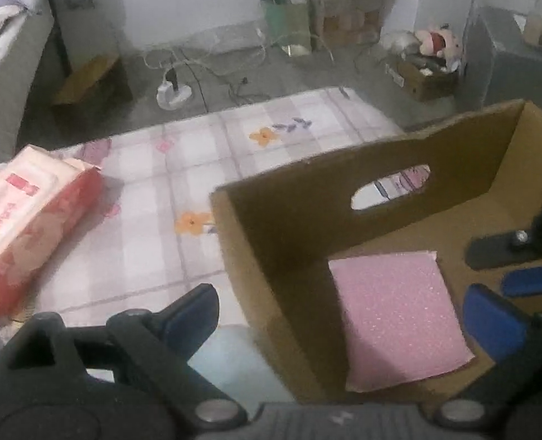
1. Let me know the depth of point column 517, row 220.
about 33.1 centimetres
2. As seen in the photo, which lies farther from the camera: point column 17, row 122 or point column 74, row 231?
point column 17, row 122
3. point column 390, row 39 vs point column 383, row 392, which is further away
point column 390, row 39
4. please estimate depth for point column 77, row 137
about 118.4 centimetres
5. So how far away from us is point column 259, row 314 in this picture?
about 19.5 centimetres
